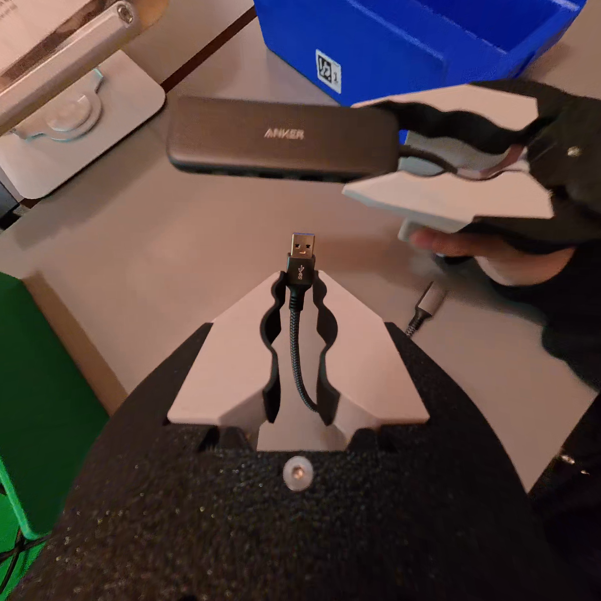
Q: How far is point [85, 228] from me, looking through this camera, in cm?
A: 30.2 centimeters
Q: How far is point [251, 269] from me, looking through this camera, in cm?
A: 27.1 centimeters
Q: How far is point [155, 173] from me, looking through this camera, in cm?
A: 31.3 centimeters
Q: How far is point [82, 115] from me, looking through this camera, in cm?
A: 33.0 centimeters
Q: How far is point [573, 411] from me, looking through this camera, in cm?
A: 21.2 centimeters
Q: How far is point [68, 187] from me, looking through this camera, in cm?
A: 32.0 centimeters
